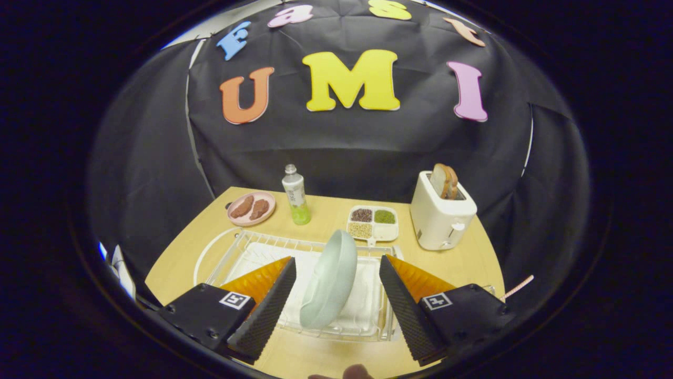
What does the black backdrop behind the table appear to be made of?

Fabric

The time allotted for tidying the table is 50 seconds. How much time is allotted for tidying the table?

The time allotted for tidying the table is 50 seconds.

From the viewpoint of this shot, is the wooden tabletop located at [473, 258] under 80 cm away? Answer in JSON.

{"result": true}

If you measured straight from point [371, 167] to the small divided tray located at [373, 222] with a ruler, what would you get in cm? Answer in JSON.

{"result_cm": 26.1}

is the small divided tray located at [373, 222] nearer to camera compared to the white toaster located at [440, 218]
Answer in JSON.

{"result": false}

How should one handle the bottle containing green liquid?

It should be gripped gently around its body and kept upright to avoid spilling.

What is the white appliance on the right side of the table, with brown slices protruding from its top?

A toaster

